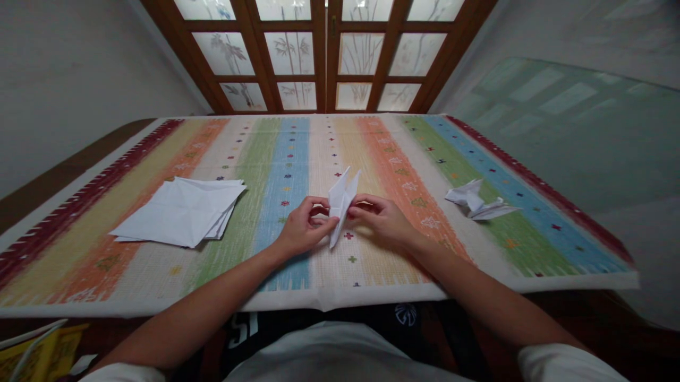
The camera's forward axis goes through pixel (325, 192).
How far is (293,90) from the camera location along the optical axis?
181.2 cm

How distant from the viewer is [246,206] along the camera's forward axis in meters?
0.42

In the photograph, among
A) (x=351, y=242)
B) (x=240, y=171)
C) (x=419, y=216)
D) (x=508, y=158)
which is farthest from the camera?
(x=508, y=158)

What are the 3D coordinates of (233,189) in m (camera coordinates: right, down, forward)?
(-0.240, -0.009, 0.430)

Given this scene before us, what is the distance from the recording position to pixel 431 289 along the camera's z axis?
0.30m

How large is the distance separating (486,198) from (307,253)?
491 millimetres

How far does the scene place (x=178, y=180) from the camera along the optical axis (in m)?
0.45

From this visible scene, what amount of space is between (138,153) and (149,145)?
0.188ft

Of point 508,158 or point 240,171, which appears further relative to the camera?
point 508,158

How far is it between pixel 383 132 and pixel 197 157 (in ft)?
2.24

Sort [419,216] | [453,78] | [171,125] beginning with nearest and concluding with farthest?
[419,216] < [171,125] < [453,78]

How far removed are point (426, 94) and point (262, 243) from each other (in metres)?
2.50

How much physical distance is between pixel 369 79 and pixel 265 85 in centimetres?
109.4

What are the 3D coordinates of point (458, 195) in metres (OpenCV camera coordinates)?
(0.333, 0.011, 0.414)

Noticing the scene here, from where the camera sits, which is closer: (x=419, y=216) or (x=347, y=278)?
(x=347, y=278)

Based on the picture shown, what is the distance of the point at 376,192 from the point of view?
0.44 m

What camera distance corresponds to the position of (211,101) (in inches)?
74.26

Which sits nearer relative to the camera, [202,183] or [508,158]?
[202,183]

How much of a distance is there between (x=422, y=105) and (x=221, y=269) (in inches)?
103.36

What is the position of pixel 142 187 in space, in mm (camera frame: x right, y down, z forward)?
(-501, -15, 452)

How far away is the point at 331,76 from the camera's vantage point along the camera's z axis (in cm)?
169.5

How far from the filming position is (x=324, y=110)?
208.0 cm

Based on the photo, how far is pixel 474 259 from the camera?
1.103 ft
